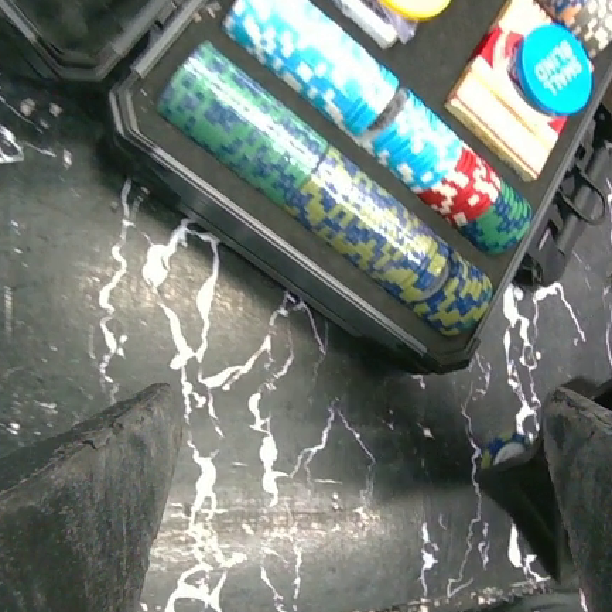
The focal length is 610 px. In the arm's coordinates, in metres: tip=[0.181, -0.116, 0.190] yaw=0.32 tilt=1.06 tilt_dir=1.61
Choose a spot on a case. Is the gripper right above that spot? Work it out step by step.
Case: at (91, 36)
Going straight down, the gripper lands at: (205, 398)
Error right in the image: about -0.063 m
Error up in the image: about 0.148 m
Image right, in the arm's axes = (cos(yaw), sin(yaw)) = (cos(0.32), sin(0.32)) = (0.949, 0.315)
Image up, in the arm's axes = (-sin(yaw), cos(yaw)) = (-0.315, 0.949)
Move = error right * image right + error up * image up = -0.063 * (0.949, 0.315) + 0.148 * (-0.315, 0.949) = (-0.106, 0.121) m
New position = tip + move = (0.181, -0.116) + (-0.106, 0.121) = (0.075, 0.005) m
Length of the move = sqrt((-0.106)^2 + 0.121^2) = 0.161 m
Lined up (within 0.02 m)? 0.161 >= 0.02, so no
